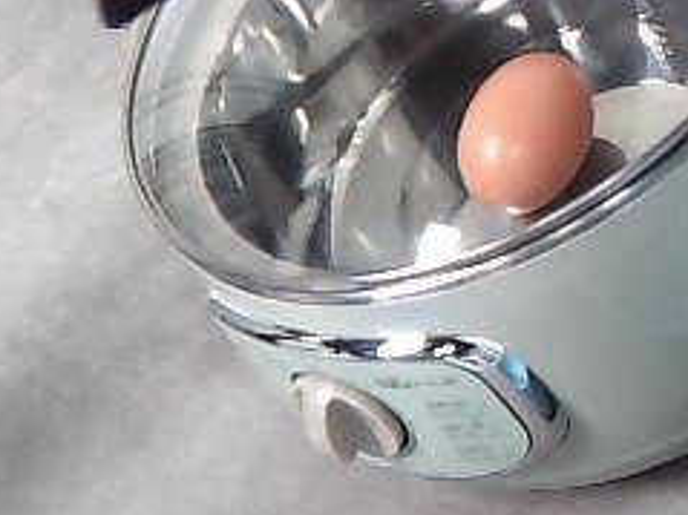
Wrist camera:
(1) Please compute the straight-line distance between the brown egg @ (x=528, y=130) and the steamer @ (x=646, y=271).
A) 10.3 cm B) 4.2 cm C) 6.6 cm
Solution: A) 10.3 cm
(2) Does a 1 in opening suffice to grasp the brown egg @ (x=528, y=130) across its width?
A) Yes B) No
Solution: B) No
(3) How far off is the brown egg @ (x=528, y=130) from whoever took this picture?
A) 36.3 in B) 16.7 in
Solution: B) 16.7 in
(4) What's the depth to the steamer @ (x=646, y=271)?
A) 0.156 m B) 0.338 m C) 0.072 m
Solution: B) 0.338 m
